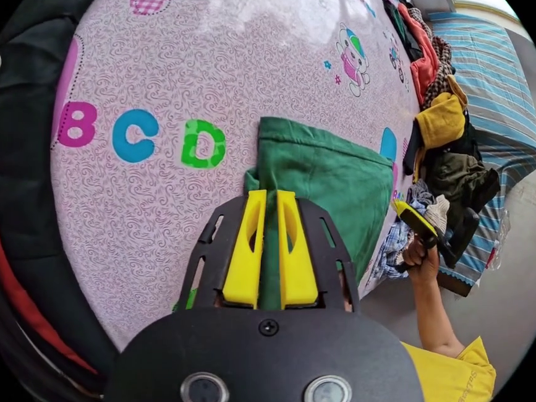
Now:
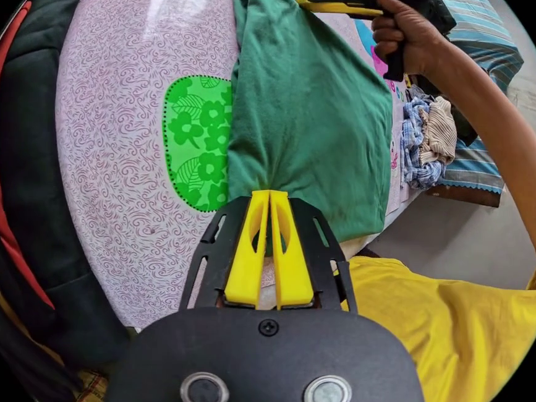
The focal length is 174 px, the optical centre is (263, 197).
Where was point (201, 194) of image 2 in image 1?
hidden
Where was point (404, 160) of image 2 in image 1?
[379, 261]
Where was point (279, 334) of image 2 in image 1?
on the gripper
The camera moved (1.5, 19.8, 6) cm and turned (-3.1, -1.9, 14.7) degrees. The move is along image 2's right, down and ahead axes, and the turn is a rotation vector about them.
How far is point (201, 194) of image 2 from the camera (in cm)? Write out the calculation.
Match in image 1: hidden, so can't triangulate
Depth ~ 13.4 cm
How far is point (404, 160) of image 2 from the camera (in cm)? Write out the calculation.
Match in image 1: (379, 261)
Lens distortion: too large to triangulate
Depth ~ 43.1 cm
